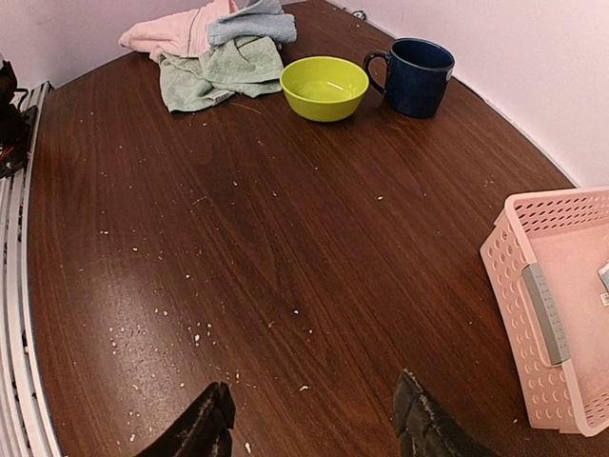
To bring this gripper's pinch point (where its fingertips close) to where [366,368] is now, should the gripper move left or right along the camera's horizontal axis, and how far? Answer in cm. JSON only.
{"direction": "right", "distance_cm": 4.6}

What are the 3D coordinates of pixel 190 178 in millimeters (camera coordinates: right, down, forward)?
(-137, -56, 355)

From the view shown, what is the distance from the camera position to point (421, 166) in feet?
1.205

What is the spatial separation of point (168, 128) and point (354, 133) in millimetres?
254

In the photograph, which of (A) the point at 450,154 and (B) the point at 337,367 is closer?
(B) the point at 337,367

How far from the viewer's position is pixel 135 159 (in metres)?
0.375

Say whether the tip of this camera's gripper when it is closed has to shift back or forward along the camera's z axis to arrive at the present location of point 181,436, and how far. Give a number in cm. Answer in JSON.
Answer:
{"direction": "back", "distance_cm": 3.1}

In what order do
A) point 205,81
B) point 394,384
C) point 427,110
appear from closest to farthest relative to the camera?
point 394,384
point 427,110
point 205,81

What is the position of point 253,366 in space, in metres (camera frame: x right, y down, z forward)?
(-0.046, 0.116, 0.249)

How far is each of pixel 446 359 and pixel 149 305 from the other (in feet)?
0.904

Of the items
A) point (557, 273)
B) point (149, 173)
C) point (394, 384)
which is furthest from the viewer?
point (149, 173)

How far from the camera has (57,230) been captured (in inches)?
12.50

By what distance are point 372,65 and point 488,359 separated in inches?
18.37

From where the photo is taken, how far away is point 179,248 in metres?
0.307

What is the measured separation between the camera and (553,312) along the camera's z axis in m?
0.182

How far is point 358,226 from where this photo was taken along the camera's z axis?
322 millimetres

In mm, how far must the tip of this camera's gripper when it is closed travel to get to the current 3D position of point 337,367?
170

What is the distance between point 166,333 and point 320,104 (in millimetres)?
290

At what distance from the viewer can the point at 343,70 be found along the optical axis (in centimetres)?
40.7

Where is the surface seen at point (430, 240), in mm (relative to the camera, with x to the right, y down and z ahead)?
(123, 14, 313)

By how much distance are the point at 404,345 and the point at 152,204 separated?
0.300 m

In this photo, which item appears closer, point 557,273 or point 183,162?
point 557,273

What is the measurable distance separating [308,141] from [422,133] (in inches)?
6.03

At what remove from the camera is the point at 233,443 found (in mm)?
213

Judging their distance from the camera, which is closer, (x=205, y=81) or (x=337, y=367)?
(x=337, y=367)

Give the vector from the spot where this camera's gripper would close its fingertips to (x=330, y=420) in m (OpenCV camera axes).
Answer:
(0.015, 0.100, 0.133)

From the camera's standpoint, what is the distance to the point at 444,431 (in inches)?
2.37
